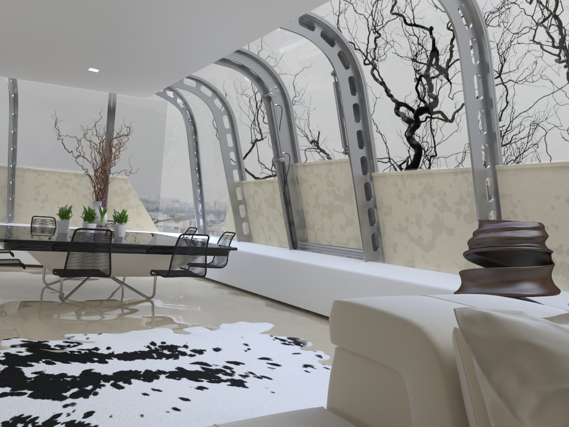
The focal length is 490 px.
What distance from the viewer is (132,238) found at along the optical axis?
6.21 meters

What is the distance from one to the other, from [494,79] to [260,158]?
13.3 feet

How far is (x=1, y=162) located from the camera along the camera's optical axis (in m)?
8.54

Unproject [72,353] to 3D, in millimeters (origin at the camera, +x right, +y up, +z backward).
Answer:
(-1572, -1041, -3655)

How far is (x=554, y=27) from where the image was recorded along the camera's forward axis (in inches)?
146

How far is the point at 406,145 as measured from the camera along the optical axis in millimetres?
5156

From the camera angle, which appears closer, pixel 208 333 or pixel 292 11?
pixel 292 11

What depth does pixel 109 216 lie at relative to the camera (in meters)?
9.28

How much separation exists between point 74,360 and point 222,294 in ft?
12.0

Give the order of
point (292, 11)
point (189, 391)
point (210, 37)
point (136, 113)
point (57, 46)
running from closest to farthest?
point (189, 391) → point (292, 11) → point (210, 37) → point (57, 46) → point (136, 113)

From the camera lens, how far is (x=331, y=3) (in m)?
4.76

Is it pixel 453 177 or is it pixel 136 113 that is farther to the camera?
pixel 136 113

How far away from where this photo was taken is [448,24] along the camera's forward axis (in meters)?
4.36

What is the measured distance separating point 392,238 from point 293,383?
2.61 m

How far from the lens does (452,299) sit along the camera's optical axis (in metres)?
1.93

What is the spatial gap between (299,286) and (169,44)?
321cm

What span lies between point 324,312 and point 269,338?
1326mm

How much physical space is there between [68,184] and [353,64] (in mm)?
5920

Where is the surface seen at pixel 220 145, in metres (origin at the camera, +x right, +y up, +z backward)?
(-1.04, 1.10, -7.97)

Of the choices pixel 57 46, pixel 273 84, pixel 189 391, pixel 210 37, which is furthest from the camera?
pixel 273 84

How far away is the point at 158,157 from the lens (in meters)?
9.31

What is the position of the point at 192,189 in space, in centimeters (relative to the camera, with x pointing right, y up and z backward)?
(-176, 46, -943)

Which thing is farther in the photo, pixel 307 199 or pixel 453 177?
pixel 307 199
